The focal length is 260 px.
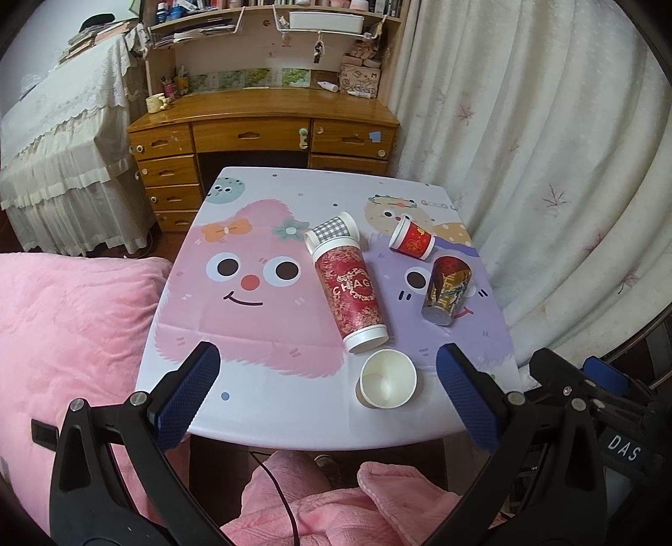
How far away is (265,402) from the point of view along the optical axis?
1.096 ft

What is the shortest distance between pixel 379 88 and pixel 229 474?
193.4 centimetres

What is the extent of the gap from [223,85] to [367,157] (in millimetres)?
1018

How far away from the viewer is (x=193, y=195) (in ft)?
3.71

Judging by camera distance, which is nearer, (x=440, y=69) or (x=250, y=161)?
(x=440, y=69)

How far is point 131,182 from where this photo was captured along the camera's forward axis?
1.05m

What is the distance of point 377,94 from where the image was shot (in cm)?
119.6

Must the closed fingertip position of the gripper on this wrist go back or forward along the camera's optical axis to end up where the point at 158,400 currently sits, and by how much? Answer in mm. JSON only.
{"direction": "back", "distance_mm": 66}

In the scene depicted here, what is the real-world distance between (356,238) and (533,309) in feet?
1.26

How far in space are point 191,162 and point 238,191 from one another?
23.81 inches

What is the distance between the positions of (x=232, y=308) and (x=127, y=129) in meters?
1.12

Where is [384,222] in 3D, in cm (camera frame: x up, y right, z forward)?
(10.9, 13.3, 61.8)

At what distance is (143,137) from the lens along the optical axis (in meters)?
0.84

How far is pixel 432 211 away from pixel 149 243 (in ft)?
4.87

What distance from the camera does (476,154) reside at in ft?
1.91

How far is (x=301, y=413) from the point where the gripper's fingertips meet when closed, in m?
0.27

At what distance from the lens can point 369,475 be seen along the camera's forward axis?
0.707ft

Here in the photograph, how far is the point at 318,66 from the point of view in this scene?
1169 mm

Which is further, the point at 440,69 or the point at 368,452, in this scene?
the point at 368,452

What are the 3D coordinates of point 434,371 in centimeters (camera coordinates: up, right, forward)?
(-17.6, 17.7, 39.1)

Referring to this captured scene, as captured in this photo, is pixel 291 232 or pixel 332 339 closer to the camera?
pixel 332 339

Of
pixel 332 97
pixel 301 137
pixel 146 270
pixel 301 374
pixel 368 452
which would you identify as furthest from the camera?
pixel 332 97

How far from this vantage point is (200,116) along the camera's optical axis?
33.33 inches

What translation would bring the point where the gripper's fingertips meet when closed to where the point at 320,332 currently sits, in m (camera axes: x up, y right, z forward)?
(-0.073, -0.015, 0.287)

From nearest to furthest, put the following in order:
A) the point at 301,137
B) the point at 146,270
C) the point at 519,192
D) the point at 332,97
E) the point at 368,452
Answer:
the point at 519,192 < the point at 146,270 < the point at 368,452 < the point at 301,137 < the point at 332,97

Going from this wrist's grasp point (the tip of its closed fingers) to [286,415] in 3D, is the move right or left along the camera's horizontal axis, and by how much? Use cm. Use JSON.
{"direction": "left", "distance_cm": 6.2}

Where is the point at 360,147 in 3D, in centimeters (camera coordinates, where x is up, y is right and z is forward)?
(51.6, 13.1, 103.6)
